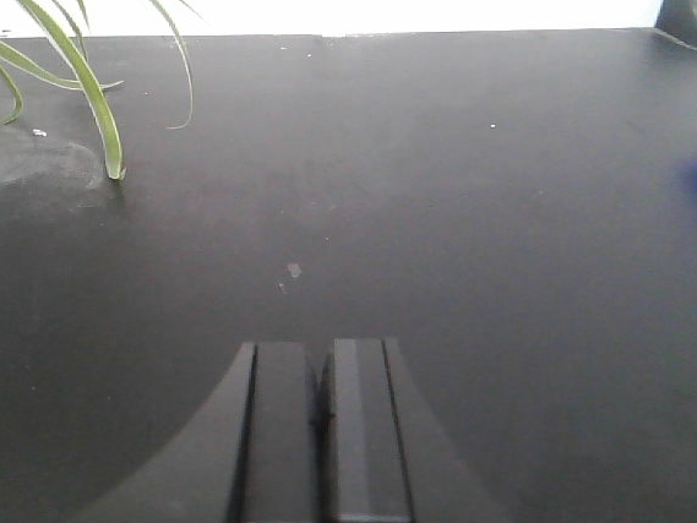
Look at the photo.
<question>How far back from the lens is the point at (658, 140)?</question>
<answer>0.552 m</answer>
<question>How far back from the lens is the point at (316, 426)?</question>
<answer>0.097 m</answer>
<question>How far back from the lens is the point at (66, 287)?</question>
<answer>0.358 m</answer>
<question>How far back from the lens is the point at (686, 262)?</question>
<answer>0.402 m</answer>
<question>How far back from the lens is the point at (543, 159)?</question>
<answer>0.513 m</answer>
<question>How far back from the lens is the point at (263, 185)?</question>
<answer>0.465 m</answer>
